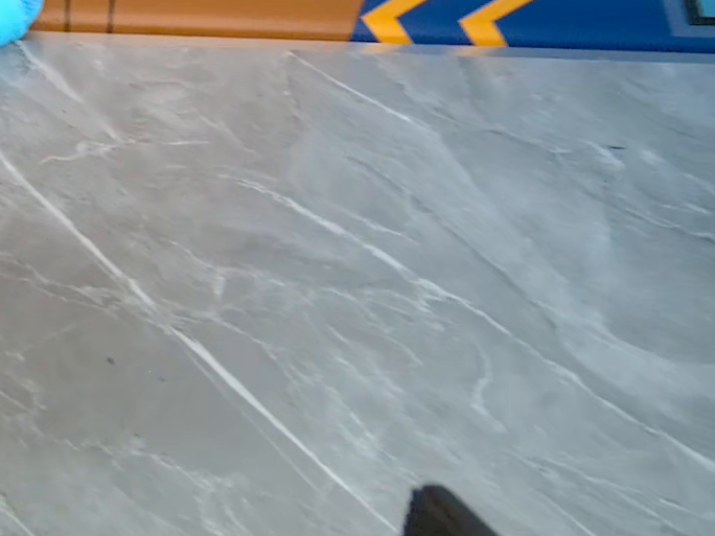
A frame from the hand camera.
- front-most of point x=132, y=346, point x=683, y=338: Point x=132, y=346
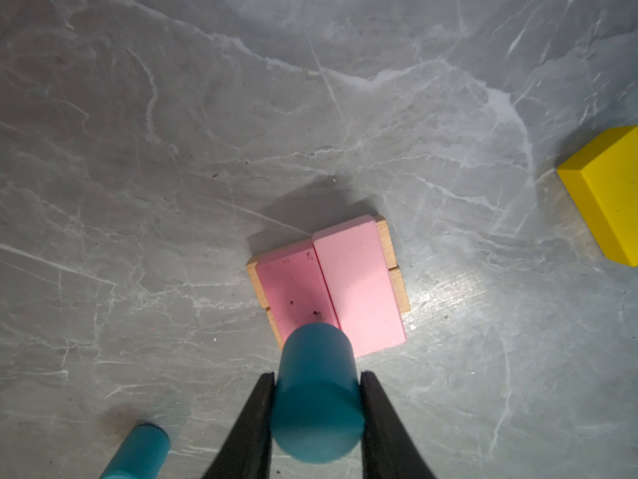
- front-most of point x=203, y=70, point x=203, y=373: Point x=203, y=70
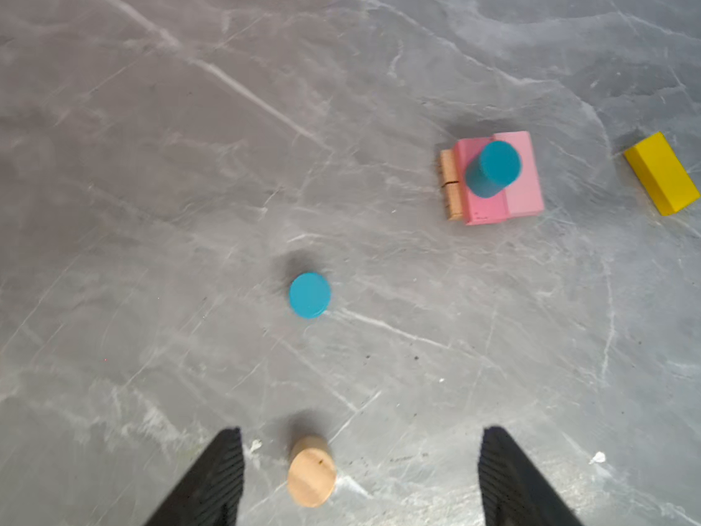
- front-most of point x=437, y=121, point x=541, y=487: Point x=541, y=487
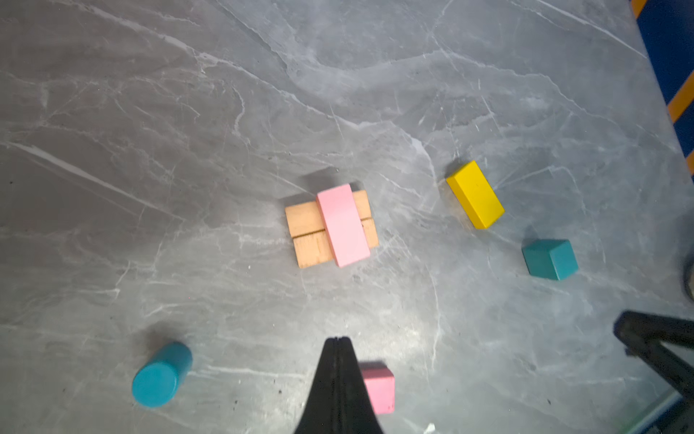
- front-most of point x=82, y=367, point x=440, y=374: Point x=82, y=367
